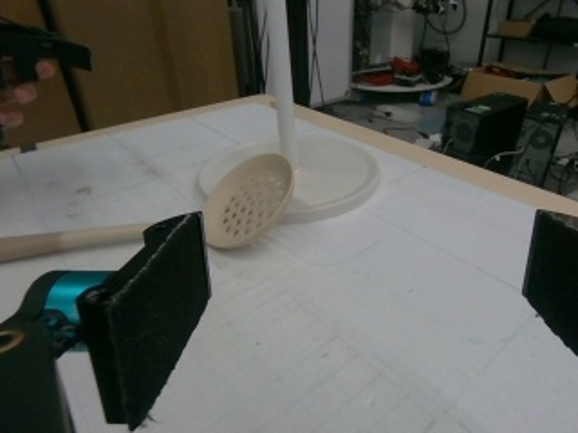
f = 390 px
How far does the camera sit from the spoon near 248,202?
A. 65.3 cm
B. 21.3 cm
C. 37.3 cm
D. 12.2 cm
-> C. 37.3 cm
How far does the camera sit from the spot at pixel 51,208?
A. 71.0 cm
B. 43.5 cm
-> B. 43.5 cm
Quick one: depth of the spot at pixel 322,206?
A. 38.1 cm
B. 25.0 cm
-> A. 38.1 cm
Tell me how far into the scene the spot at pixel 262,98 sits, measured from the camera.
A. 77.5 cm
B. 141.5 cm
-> A. 77.5 cm
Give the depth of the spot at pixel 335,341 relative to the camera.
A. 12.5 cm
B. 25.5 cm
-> B. 25.5 cm
